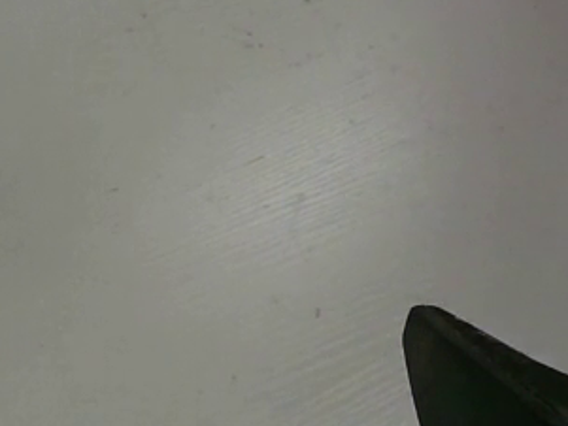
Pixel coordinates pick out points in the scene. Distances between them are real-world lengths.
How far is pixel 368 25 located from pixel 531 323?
0.185 meters

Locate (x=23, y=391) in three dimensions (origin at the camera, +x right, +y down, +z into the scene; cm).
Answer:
(-12.8, 8.8, 34.9)

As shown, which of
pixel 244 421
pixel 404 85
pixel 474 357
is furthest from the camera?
pixel 404 85

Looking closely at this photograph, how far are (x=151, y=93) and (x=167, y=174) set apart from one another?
0.147ft

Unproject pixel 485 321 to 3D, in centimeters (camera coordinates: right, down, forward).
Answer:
(10.6, 5.8, 40.0)

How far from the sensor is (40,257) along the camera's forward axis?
36.2 cm

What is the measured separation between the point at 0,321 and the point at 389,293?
0.657 feet

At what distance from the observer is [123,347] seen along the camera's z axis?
1.187 feet

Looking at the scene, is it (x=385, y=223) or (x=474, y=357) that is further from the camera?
(x=385, y=223)

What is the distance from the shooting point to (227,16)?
15.93 inches

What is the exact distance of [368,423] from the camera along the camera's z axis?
378mm

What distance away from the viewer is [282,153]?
396mm

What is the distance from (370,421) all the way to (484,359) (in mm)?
280

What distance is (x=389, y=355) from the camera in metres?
0.387

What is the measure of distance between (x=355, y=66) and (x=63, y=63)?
158 millimetres

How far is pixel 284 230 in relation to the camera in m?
0.388

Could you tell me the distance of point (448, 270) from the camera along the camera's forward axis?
0.401m

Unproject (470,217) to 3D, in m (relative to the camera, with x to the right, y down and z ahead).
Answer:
(0.100, 0.003, 0.409)

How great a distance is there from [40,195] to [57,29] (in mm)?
91

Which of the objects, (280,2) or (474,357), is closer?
(474,357)

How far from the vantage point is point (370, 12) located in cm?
42.1

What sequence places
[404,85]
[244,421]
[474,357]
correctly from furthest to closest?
[404,85] > [244,421] > [474,357]

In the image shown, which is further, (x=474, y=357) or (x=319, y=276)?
(x=319, y=276)
